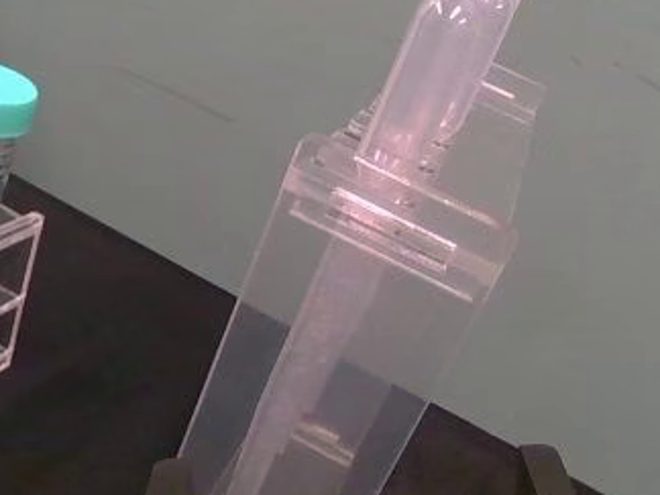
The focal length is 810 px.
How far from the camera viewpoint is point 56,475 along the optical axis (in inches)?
12.10

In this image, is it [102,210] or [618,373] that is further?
[102,210]

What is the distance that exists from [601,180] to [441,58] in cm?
51.9

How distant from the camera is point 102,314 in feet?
1.291

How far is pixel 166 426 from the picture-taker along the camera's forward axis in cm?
34.9

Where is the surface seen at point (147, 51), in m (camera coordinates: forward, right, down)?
(0.726, -0.167, -0.180)

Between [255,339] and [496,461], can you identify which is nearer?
[255,339]

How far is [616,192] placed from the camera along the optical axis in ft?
2.095

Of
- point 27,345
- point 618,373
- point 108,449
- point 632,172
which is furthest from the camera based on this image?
point 618,373

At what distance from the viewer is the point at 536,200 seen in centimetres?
66.4

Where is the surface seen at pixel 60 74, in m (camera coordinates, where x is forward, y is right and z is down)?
(0.765, -0.261, -0.168)

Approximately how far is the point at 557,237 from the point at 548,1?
0.194m

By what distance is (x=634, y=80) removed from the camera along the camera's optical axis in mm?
599

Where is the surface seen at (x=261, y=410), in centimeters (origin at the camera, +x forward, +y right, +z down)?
(17.6, -1.5, 3.5)

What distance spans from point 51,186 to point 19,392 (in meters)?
0.525

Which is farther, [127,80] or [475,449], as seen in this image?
[127,80]

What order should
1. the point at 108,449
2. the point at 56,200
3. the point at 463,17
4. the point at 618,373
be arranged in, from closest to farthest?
1. the point at 463,17
2. the point at 108,449
3. the point at 56,200
4. the point at 618,373

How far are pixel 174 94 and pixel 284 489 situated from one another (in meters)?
0.601

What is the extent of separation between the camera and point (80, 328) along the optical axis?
1.245ft

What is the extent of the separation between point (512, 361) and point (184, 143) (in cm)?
36.3

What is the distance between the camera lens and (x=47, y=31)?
74.9cm

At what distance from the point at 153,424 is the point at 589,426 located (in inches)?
19.79

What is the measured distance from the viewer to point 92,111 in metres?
0.769
